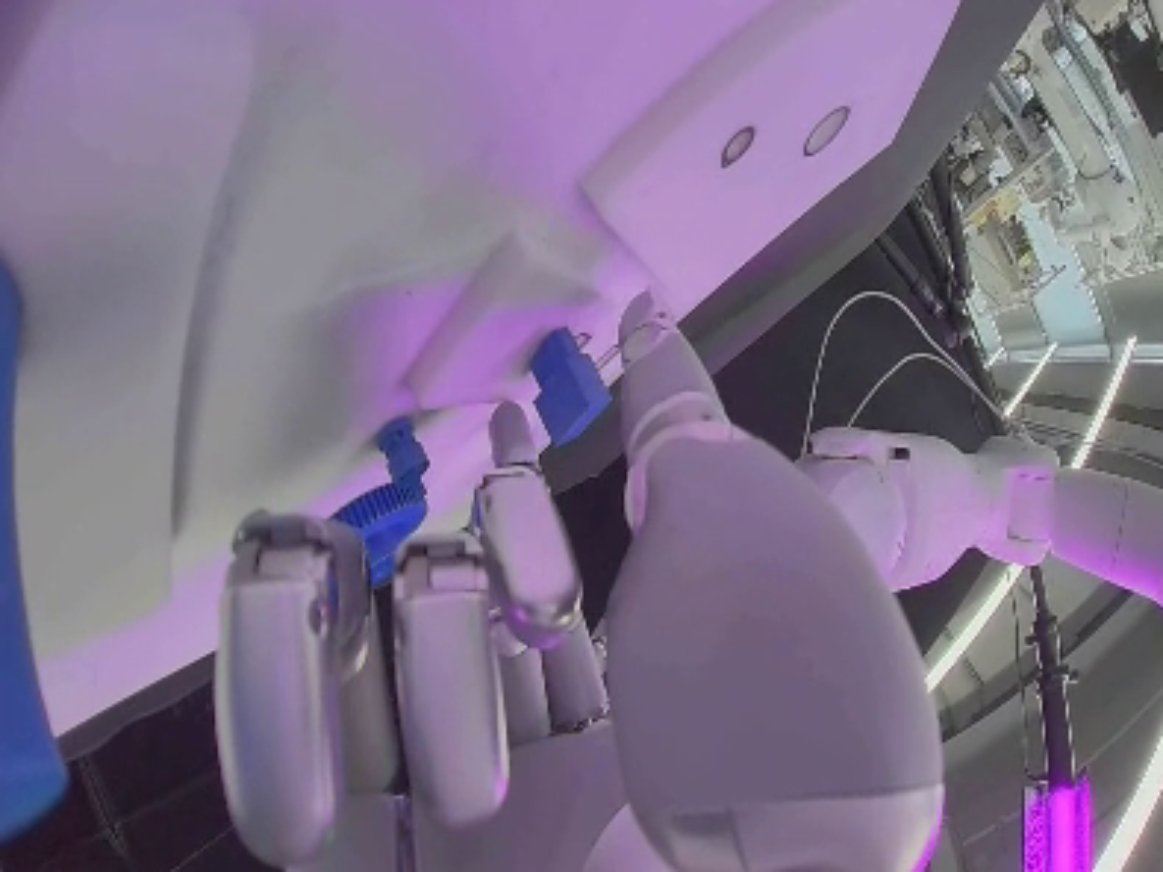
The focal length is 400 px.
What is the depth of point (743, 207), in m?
0.138
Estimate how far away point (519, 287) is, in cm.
9.8
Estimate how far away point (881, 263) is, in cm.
59.7
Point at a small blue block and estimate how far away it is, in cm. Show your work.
Pixel: (572, 393)
Edge pixels: (536, 401), (592, 369)
Size in pixels = √((592 − 536)² + (401 − 369)²) = 64 px
Real size ≈ 2.1 cm
Depth = focal length × real size ÷ size in pixels = 400 × 2.1 ÷ 64 = 13.1 cm
